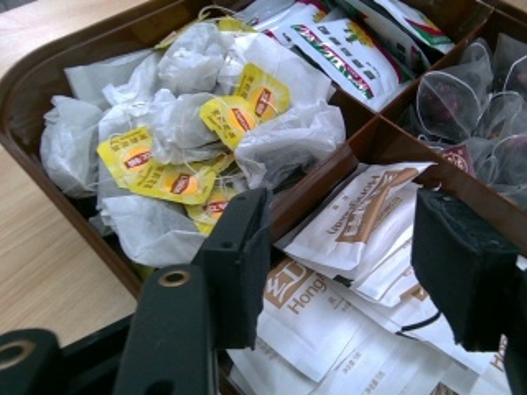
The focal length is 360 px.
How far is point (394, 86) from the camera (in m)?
0.21
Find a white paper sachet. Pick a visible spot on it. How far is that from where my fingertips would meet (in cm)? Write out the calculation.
Where the fingertips would meet: pixel (341, 221), depth: about 11.4 cm
White paper sachet: pixel (310, 321), depth: about 14.5 cm
Forward = object depth - fingertip depth = 14.5 - 11.4 = 3.1 cm
Right of the fingertips: about -1.0 cm
Down from the fingertips: about 4.3 cm
Straight-line distance = sqrt(forward^2 + right^2 + down^2) = sqrt(3.1^2 + (-1.0)^2 + 4.3^2) = 5.4 cm
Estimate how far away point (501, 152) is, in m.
0.18
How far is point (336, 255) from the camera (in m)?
0.14
